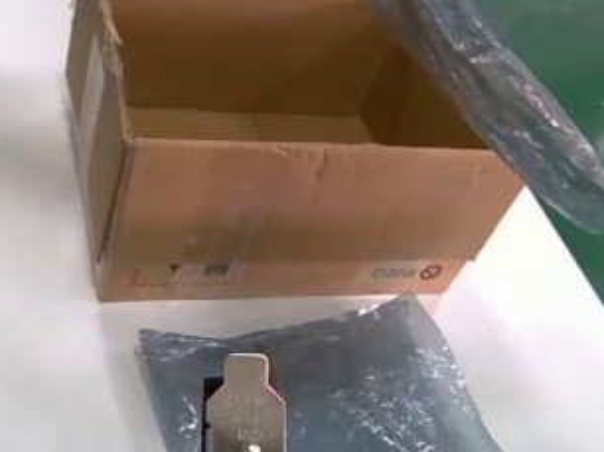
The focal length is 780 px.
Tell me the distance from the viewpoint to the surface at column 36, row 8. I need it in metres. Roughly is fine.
About 0.80 metres from the camera.

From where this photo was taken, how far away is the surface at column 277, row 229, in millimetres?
Its depth is about 562 millimetres.

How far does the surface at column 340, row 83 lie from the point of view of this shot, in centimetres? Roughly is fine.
I'd say 79 centimetres.

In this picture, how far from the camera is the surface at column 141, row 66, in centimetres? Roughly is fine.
It's 71 centimetres away.

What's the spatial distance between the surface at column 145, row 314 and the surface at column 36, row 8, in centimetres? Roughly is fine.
It comes to 41 centimetres.

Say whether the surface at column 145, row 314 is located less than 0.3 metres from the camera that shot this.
No

